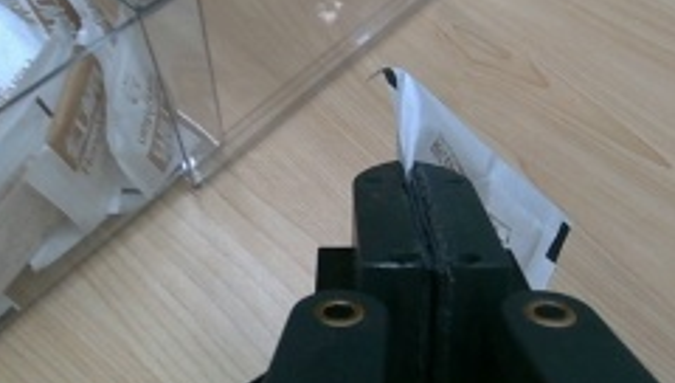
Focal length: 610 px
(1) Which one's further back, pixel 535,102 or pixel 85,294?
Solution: pixel 535,102
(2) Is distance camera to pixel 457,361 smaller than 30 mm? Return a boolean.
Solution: false
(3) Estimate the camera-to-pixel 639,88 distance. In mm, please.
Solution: around 317 mm
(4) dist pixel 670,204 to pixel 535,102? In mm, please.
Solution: around 80 mm
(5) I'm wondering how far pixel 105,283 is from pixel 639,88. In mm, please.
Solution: around 279 mm
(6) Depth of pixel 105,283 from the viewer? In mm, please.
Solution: around 255 mm
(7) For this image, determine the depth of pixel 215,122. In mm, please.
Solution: around 259 mm
